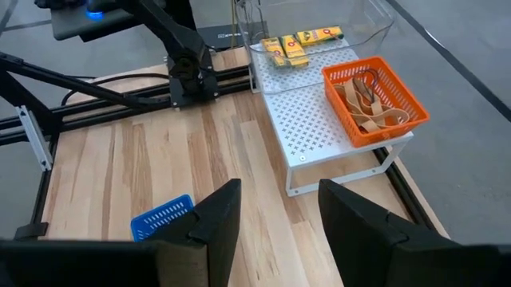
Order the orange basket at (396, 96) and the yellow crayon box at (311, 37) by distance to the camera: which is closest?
the orange basket
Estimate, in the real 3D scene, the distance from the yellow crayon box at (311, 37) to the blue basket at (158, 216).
495 millimetres
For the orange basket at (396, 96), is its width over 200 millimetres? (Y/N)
N
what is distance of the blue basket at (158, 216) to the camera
485 millimetres
